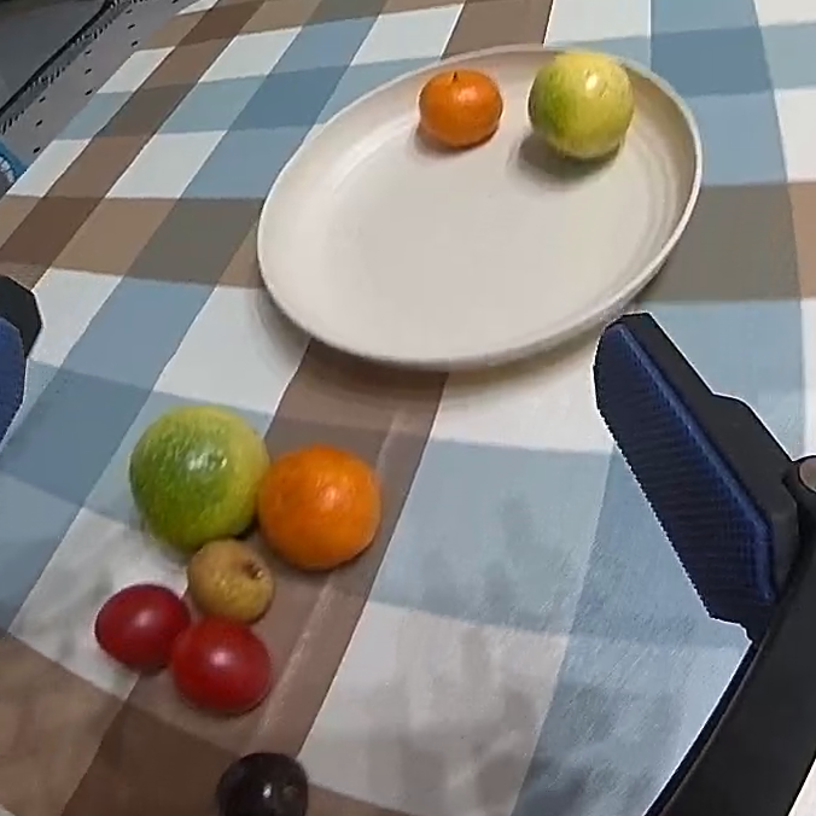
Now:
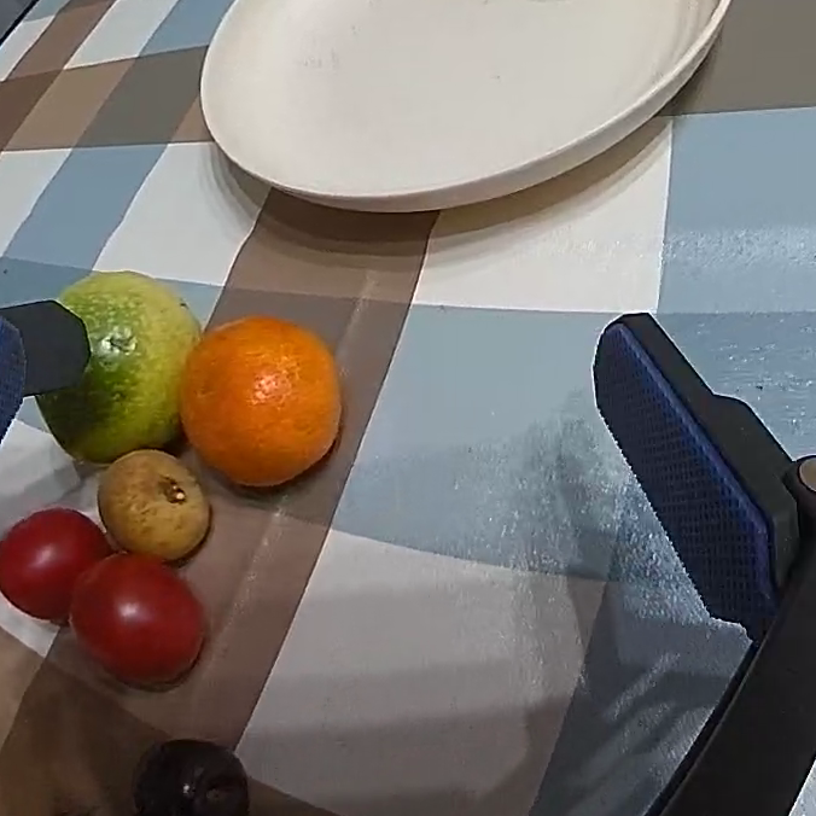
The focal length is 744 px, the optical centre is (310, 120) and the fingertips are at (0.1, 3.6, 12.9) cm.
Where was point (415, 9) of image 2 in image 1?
[434, 193]
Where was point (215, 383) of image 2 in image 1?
[292, 494]
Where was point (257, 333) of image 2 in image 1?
[322, 459]
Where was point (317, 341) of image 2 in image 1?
[363, 464]
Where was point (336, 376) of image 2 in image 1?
[376, 489]
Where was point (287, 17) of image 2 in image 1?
[325, 189]
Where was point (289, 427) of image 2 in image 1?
[348, 527]
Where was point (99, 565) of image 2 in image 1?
[191, 625]
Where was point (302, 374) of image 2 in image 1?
[357, 489]
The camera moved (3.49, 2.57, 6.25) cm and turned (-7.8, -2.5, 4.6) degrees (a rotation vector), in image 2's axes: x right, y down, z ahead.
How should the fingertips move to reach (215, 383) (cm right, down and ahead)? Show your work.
Match in image 1: (292, 494)
Lens distortion: large, but it has little effect on this depth
With the camera's turn undone = (292, 494) rotated by (7.8, 2.5, -4.6) degrees = (349, 374)
Parallax in x = 349 - 215 = 134 px
Pixels from centre = 349 - 310 = 39 px
Depth = (focal length * move right - pixels from centre * move ahead) / parallax = (744 * 3.49 - 39 * 6.25) / 134 = (2596.56 - 243.75) / 134 = 2352.81 / 134 = 17.6 cm
Right of the camera ~ -2.4 cm
Down from the camera ~ 6.5 cm
From the fingertips = (right, down, depth) - fingertips = (-2.4, 6.5, 17.6) - (0.1, 3.6, 12.9) = (-2.5, 2.9, 4.7) cm
If I closed now, would that point be between the fingertips? no
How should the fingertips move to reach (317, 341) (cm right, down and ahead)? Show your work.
Match in image 1: (363, 464)
Lens distortion: too large to triangulate
Depth by eye ~ 17.8 cm
Right of the camera ~ 0.2 cm
Down from the camera ~ 5.5 cm
From the fingertips = (right, down, depth) - fingertips = (0.2, 5.5, 17.8) - (0.1, 3.6, 12.9) = (0.1, 1.9, 4.9) cm
If I closed now, would that point be between the fingertips? no
